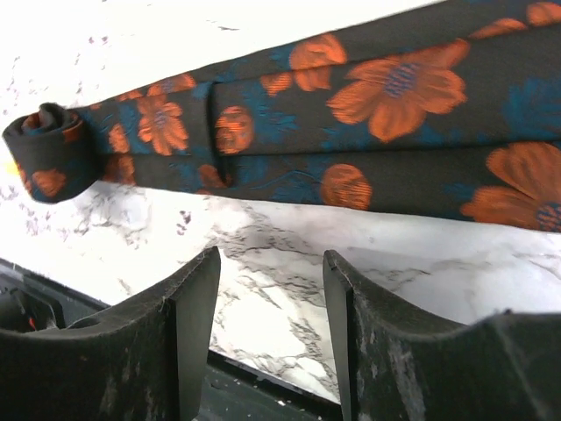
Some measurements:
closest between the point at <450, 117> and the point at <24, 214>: The point at <450, 117>.
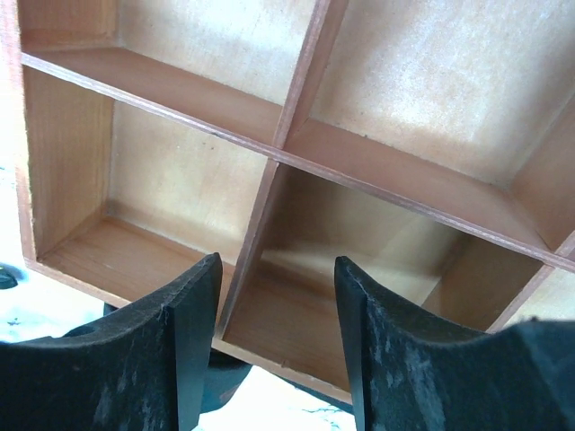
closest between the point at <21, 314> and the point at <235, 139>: The point at <235, 139>.
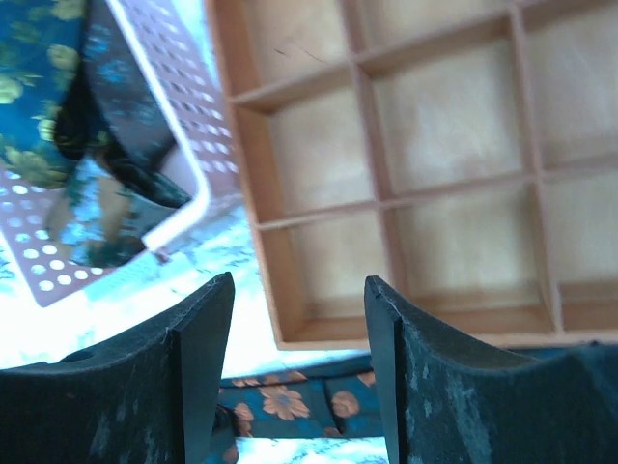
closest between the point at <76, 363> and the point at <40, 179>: The point at <76, 363>.
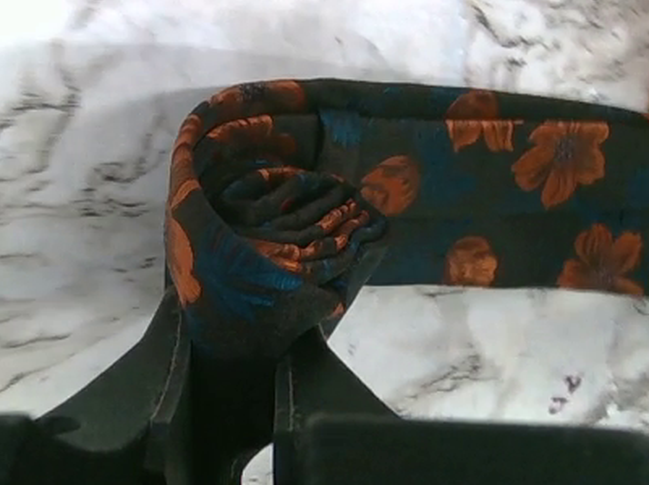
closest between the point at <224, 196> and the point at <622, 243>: The point at <224, 196>.
